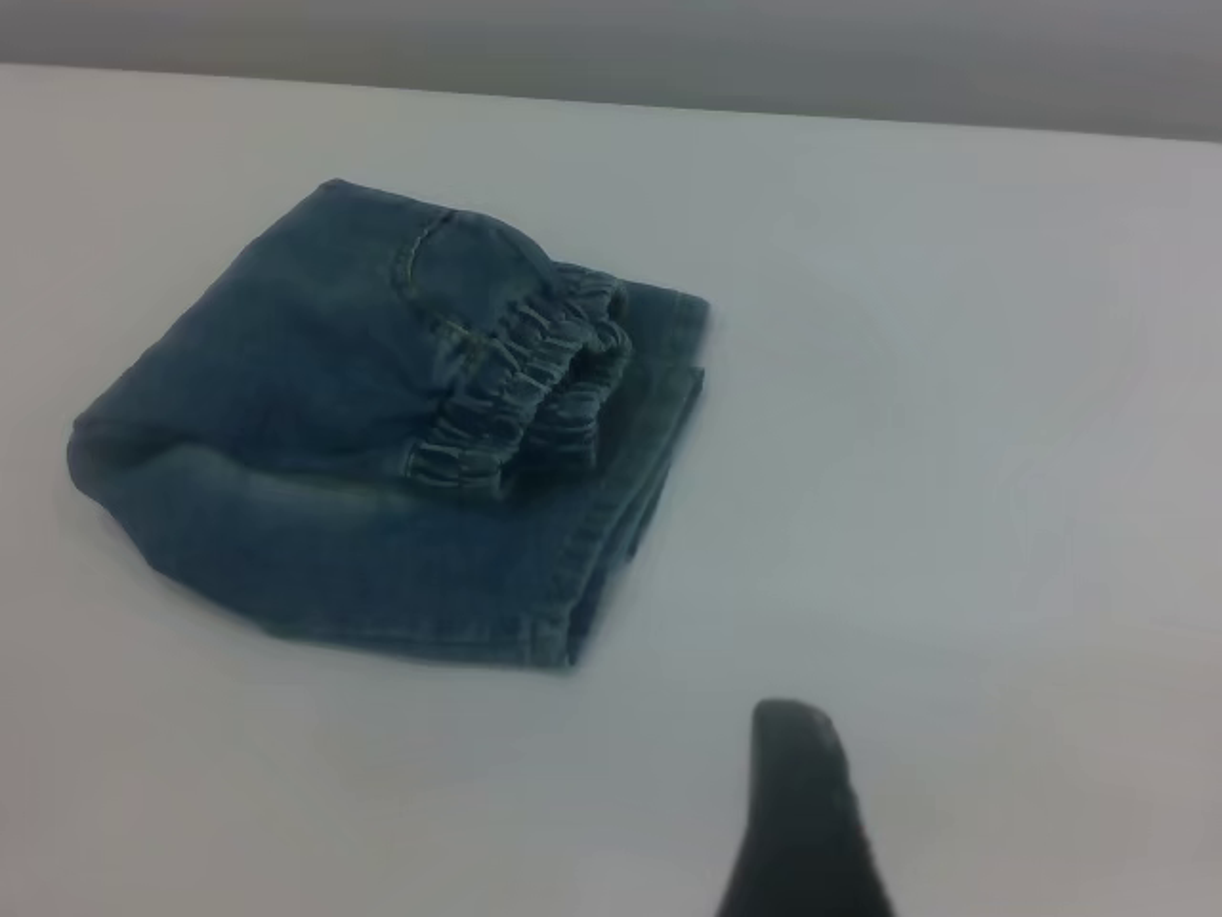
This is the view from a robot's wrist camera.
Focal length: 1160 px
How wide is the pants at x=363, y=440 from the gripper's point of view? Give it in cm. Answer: roughly 25cm
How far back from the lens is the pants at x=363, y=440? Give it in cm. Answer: roughly 53cm
